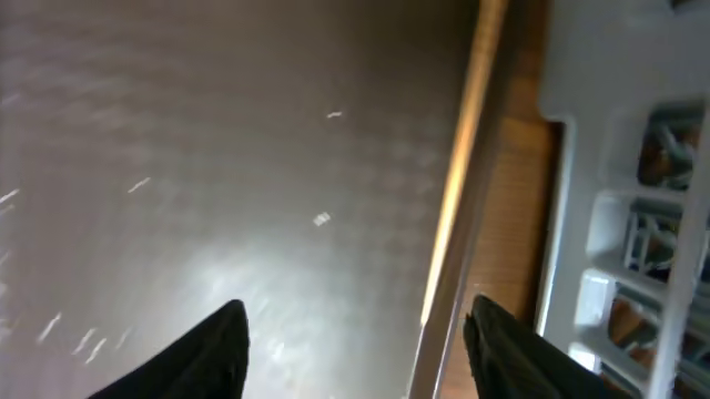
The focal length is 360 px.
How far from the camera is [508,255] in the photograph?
0.232m

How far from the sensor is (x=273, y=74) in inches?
8.00

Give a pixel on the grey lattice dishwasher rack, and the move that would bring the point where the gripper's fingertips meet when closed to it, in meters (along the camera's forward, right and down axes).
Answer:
(621, 166), offset (0.071, 0.126, -0.049)

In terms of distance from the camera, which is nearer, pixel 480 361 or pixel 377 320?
pixel 480 361

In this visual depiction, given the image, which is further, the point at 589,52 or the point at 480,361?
the point at 589,52

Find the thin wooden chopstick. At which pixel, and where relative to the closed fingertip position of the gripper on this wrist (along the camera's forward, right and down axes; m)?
(459,165), offset (0.124, 0.066, -0.054)

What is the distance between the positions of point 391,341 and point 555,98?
0.179 m

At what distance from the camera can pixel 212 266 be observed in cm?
21.7

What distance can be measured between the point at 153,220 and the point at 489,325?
0.197 metres

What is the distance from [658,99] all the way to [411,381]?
0.207 meters

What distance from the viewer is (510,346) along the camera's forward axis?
0.072 metres

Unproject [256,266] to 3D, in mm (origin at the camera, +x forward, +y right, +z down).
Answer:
(220, -58, 42)

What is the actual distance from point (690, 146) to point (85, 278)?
0.370 meters

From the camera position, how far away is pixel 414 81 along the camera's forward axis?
21.0cm

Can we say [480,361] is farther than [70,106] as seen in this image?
No

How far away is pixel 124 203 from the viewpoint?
0.208 m

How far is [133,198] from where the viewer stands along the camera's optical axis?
208 mm

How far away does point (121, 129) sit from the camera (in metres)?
0.201

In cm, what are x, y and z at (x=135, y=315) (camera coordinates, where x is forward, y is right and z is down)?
(21.8, -13.2, 7.2)
